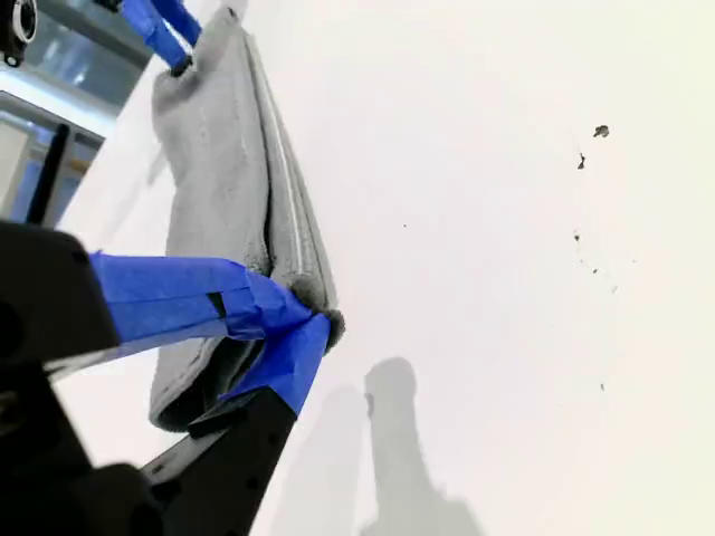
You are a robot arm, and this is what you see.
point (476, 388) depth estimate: 0.128 m
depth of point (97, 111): 2.407 m
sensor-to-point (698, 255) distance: 0.100 m
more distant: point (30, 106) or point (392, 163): Point (30, 106)
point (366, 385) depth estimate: 0.158 m
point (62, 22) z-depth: 2.250 m
